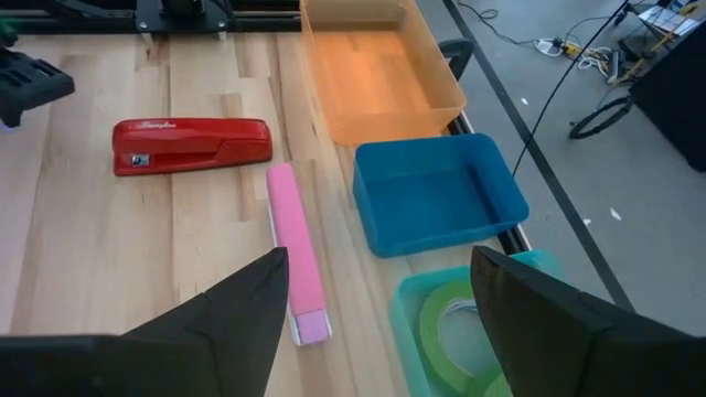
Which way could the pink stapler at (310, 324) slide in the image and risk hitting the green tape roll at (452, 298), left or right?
Right
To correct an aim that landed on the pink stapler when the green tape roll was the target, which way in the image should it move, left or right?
Right
